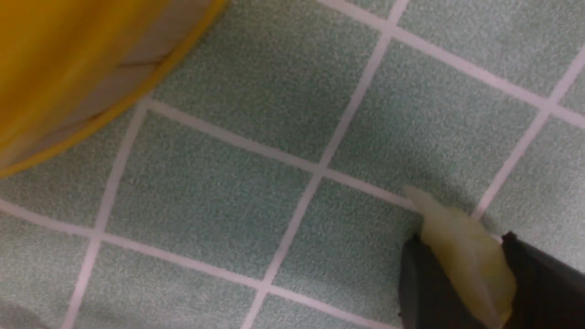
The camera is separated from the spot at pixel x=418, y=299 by 8.5 cm.
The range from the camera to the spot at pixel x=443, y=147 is 12.3 cm.
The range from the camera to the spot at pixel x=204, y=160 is 11.8 cm.
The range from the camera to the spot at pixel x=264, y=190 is 12.2 cm.
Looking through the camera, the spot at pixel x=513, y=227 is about 13.1 cm away.
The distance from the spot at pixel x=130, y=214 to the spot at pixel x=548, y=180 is 12.6 cm.
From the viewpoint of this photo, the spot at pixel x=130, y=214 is 12.0 cm away.
